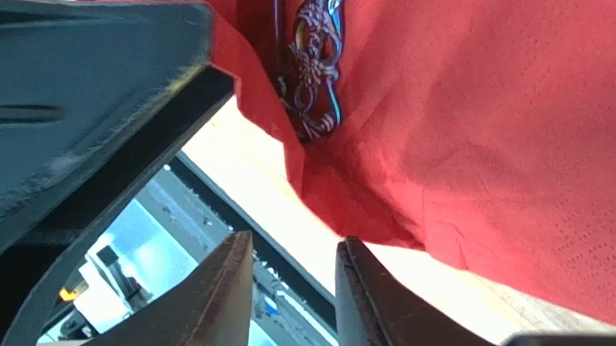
Q: Quick sanity check: point (21, 38) more than 200 millimetres out from the camera? (Y/N)
A: N.
Q: What distance separates point (498, 212) from the camera in mm?
A: 152 millimetres.
Q: From the viewpoint of this shot, is point (548, 277) under 300 millimetres away? (Y/N)
A: Y.
Q: Say which is nearer to the lens: point (229, 258) or point (533, 299).
A: Point (229, 258).
Q: Say the depth of point (209, 315). In mm, please.
A: 91 millimetres.
Q: How far apart are point (21, 38) and point (229, 258) in real space, point to point in mm?
A: 64 millimetres.
Q: From this vantage point, how far off is point (4, 106) in mm?
A: 117 millimetres.
Q: How far is it from point (498, 212) over to point (533, 299) in mm?
A: 33 millimetres.
